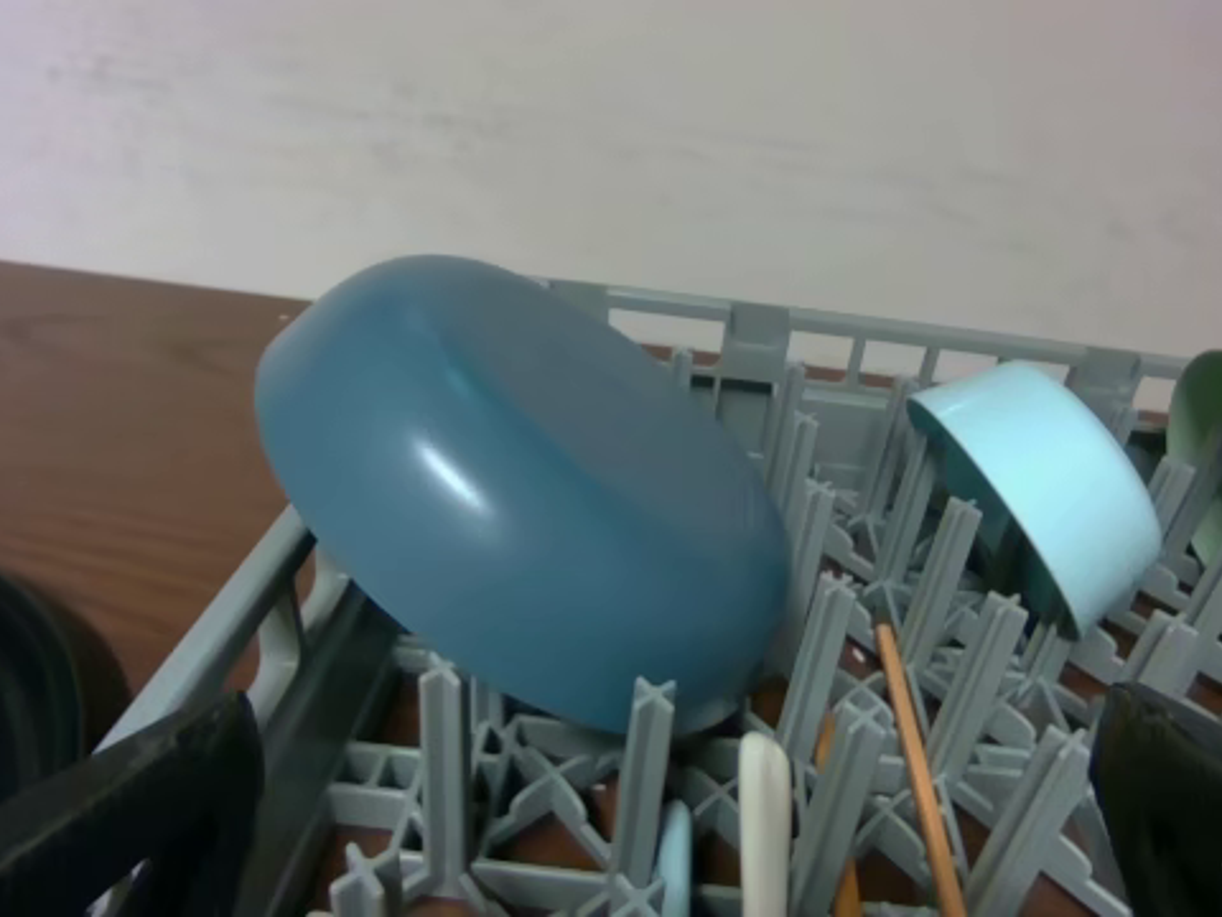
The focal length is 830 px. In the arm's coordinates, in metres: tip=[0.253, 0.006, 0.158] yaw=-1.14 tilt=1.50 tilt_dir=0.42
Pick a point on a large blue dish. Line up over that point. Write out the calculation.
Large blue dish: pixel (525, 495)
Where the gripper would land: below the image
Gap right in the image ≈ -0.036 m
Gap up in the image ≈ 0.113 m
Image right, in the arm's axes = (cos(yaw), sin(yaw)) = (cos(-1.14), sin(-1.14)) = (0.418, -0.909)
Image up, in the arm's axes = (-sin(yaw), cos(yaw)) = (0.909, 0.418)
Move = gap right × image right + gap up × image up = -0.036 × (0.418, -0.909) + 0.113 × (0.909, 0.418) = (0.088, 0.080) m
New position = tip + move = (0.253, 0.006) + (0.088, 0.080) = (0.341, 0.086) m
Distance to move = √(0.088² + 0.080²) = 0.119 m
Lined up before moving (within 0.02 m)? 0.119 ≥ 0.02, so no
